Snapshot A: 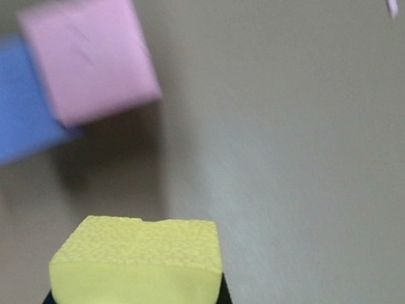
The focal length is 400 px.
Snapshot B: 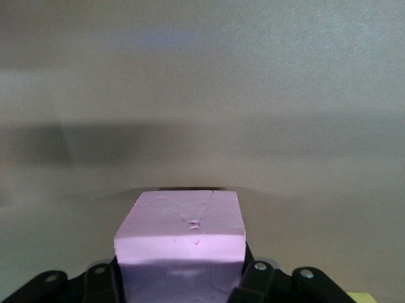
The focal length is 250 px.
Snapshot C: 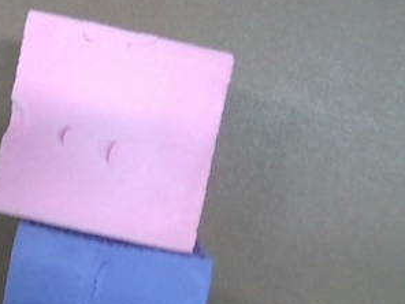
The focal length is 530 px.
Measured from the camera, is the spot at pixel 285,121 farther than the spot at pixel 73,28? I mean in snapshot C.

Yes

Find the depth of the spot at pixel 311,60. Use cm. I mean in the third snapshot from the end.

That's 29.1 cm.

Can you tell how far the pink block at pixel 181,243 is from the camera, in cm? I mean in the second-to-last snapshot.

11.0 cm from the camera.

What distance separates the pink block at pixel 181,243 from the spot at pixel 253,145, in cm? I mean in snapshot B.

Approximately 9.3 cm.

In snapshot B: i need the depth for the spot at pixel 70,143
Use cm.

Depth: 18.2 cm.

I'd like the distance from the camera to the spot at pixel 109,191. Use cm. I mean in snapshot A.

Roughly 28.5 cm.

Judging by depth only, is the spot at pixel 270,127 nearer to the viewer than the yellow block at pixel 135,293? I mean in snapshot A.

No

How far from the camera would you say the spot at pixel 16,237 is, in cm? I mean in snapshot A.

The spot at pixel 16,237 sits about 28.2 cm away.

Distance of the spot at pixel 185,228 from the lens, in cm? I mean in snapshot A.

The depth is 17.0 cm.

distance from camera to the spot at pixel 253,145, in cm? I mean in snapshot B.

Approximately 17.6 cm.

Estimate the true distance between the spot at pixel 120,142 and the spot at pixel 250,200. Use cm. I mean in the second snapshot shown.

Estimated: 10.7 cm.

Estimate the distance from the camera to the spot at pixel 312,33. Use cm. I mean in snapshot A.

Maybe 28.9 cm.

